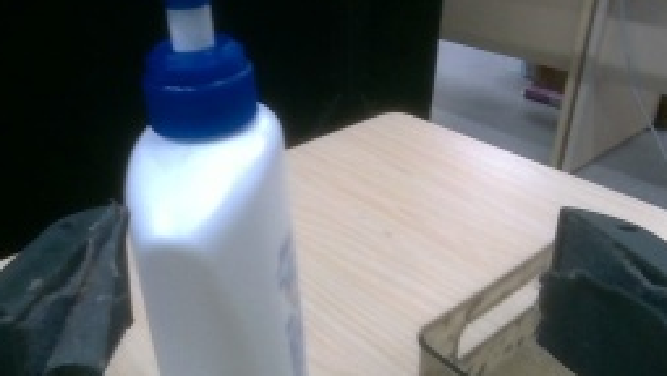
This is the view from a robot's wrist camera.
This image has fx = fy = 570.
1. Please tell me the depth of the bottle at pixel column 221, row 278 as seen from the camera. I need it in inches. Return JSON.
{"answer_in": 6.7}
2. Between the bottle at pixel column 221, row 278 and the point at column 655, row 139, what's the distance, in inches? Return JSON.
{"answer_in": 88.7}
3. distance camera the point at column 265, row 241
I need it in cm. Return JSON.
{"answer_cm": 18.8}
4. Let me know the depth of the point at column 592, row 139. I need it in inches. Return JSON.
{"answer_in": 74.6}
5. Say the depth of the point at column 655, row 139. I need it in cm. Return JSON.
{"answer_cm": 209.4}
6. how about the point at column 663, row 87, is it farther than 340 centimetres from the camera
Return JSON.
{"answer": false}
